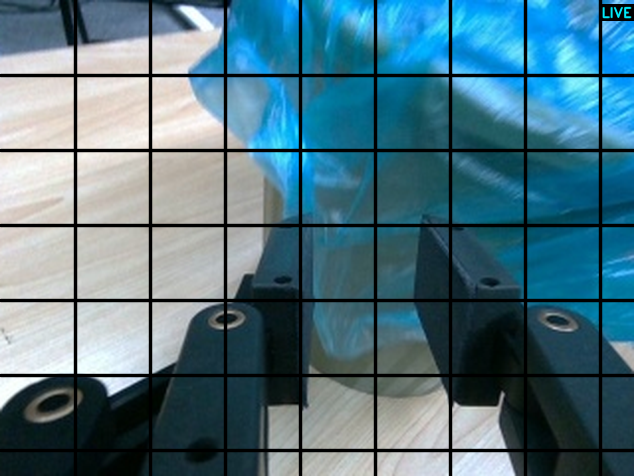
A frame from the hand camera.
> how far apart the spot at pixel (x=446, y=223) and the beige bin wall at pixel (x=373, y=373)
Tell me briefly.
~0.153 m
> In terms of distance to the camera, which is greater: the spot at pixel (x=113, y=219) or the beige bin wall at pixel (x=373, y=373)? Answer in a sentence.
The spot at pixel (x=113, y=219) is deeper.
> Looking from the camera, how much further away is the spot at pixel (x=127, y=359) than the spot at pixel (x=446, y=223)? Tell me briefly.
0.141 m behind.
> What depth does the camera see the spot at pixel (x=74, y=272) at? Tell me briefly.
Somewhere near 0.265 m.
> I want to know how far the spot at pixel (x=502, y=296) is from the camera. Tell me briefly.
0.073 m.
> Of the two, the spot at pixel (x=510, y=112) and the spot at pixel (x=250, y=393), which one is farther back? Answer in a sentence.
The spot at pixel (x=510, y=112) is further.
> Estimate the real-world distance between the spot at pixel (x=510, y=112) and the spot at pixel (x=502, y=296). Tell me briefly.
About 0.063 m, straight-line.
